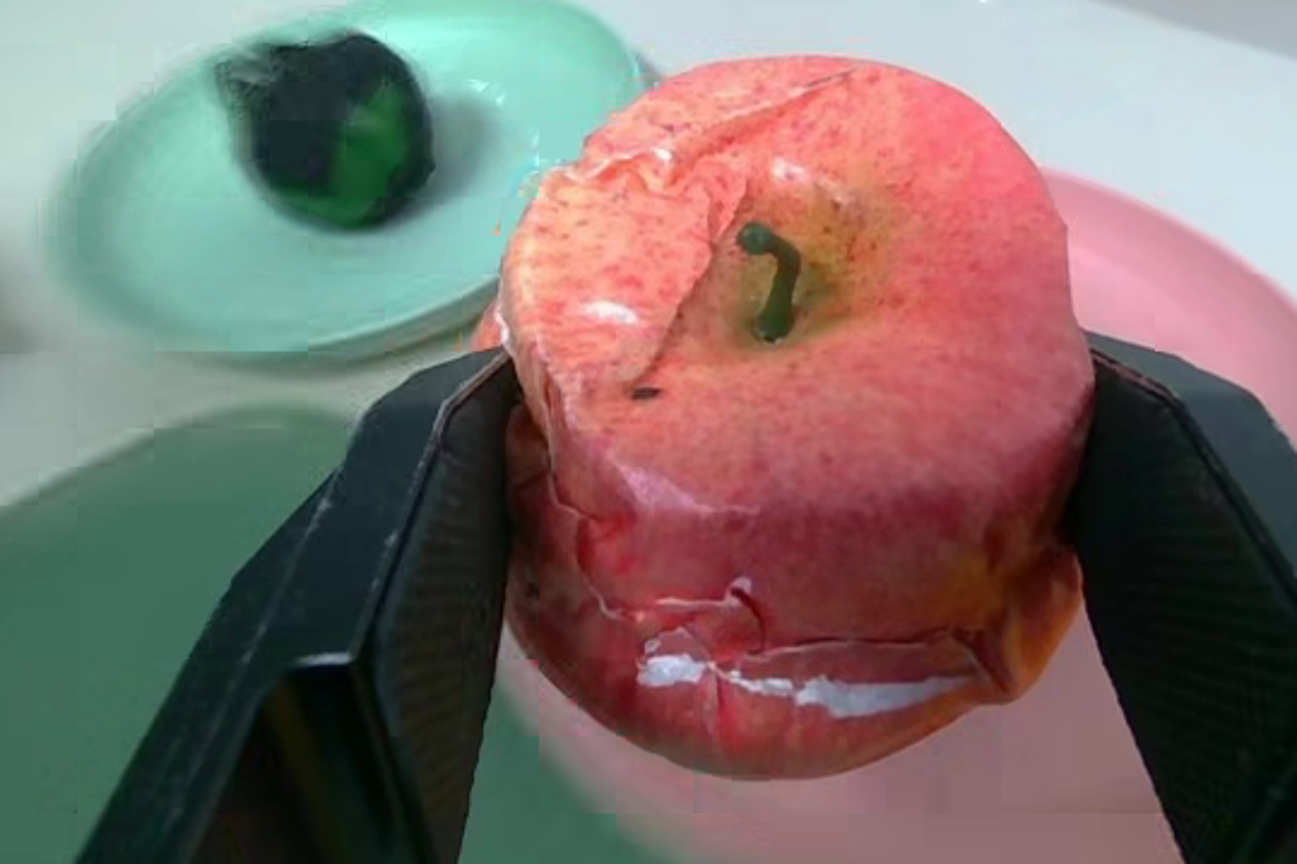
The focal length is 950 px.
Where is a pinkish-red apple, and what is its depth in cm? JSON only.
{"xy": [792, 559], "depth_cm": 7.2}
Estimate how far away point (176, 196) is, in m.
0.336
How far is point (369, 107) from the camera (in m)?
0.300
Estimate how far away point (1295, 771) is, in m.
0.060
